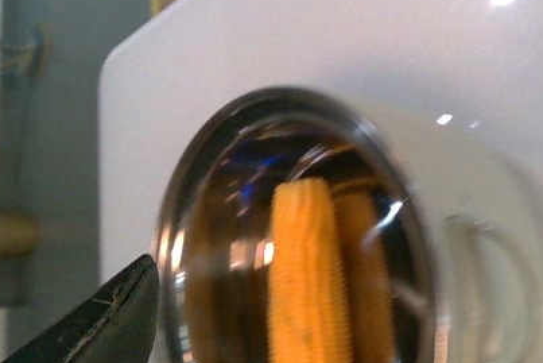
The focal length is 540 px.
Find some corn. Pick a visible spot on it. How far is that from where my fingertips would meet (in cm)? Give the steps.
Where the fingertips would meet: pixel (376, 279), depth ≈ 10.0 cm
Corn: pixel (309, 315), depth ≈ 31.7 cm
Forward = object depth - fingertip depth = 31.7 - 10.0 = 21.7 cm
Right of the fingertips ≈ -2.3 cm
Down from the fingertips ≈ 7.0 cm
Distance = √(forward² + right² + down²) = √(21.7² + (-2.3)² + 7.0²) = 22.9 cm
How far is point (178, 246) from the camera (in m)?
0.373
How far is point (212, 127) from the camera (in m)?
0.348
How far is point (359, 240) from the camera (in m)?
0.342
